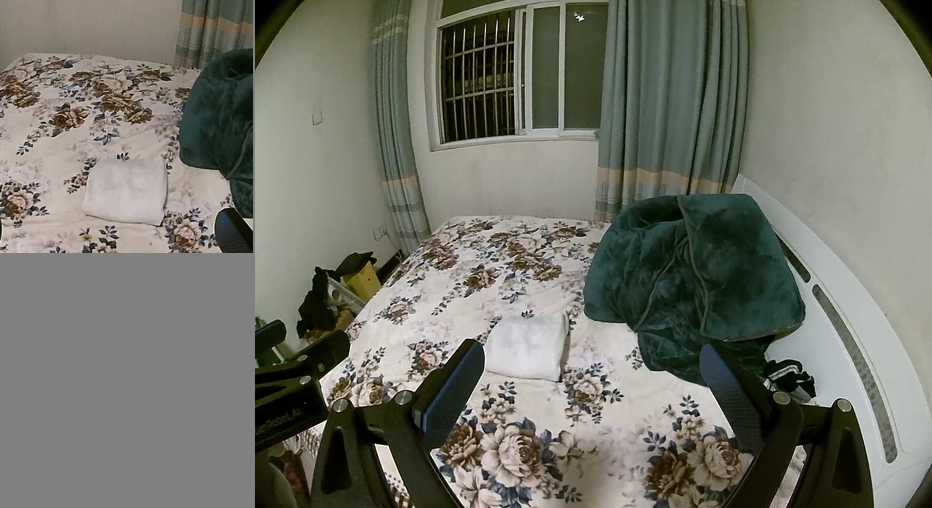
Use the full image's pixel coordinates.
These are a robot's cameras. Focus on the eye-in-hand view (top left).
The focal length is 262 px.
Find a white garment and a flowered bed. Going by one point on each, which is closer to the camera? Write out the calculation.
White garment: at (127, 196), depth ≈ 65.6 cm
Flowered bed: at (62, 116), depth ≈ 91.7 cm
Comparison: 65.6 < 91.7
Answer: white garment
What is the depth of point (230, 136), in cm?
72.5
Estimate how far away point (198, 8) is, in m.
1.086
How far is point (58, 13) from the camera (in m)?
1.348
